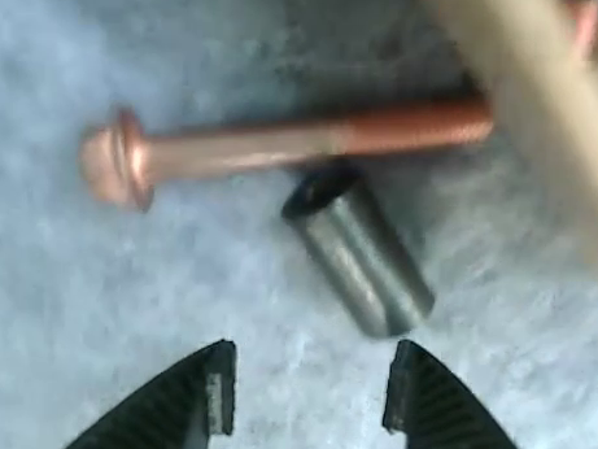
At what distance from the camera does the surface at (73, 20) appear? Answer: Roughly 10 centimetres
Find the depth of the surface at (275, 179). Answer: Roughly 12 centimetres
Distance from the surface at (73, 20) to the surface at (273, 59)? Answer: Roughly 4 centimetres
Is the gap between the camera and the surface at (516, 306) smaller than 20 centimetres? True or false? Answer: True
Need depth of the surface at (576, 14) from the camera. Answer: Roughly 10 centimetres
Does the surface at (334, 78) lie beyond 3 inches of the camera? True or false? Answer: True
